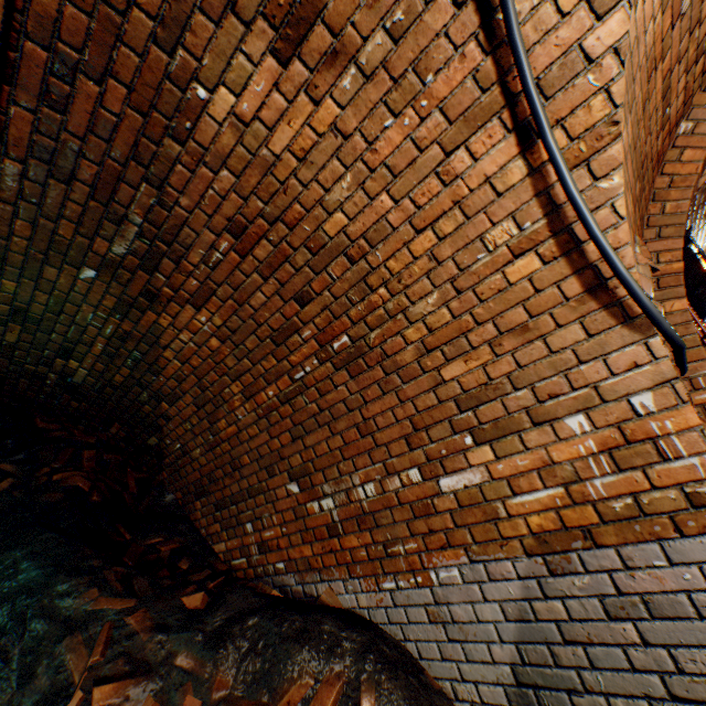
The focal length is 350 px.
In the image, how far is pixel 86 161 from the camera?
184cm

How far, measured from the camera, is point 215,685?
195 centimetres

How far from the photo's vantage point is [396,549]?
220 cm

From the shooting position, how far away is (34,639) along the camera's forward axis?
2.08 meters

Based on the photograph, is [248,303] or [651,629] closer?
[651,629]

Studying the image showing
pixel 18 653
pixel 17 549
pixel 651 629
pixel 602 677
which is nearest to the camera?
pixel 651 629

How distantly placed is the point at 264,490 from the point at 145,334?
1.62 metres

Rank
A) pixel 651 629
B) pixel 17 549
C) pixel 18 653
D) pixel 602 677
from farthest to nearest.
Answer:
pixel 17 549 → pixel 18 653 → pixel 602 677 → pixel 651 629

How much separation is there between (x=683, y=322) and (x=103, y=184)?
3.70 m

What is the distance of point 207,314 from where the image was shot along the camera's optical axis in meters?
2.55

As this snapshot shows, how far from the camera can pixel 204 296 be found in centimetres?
245

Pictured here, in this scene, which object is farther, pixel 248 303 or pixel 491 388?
pixel 248 303

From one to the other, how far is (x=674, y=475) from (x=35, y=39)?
3090 mm

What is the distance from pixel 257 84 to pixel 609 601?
2724mm

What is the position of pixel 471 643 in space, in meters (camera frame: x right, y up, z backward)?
(0.63, -1.55, -1.88)

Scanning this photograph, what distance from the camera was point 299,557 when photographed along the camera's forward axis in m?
2.77

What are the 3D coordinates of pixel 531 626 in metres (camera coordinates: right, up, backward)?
(0.86, -1.32, -1.70)

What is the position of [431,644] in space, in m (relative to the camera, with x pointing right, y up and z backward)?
(0.45, -1.68, -2.03)

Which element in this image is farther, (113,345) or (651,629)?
(113,345)

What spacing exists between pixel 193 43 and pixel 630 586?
2903 millimetres

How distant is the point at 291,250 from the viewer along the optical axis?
2.08 m

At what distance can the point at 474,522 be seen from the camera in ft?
6.20

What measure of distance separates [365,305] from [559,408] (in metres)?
1.13
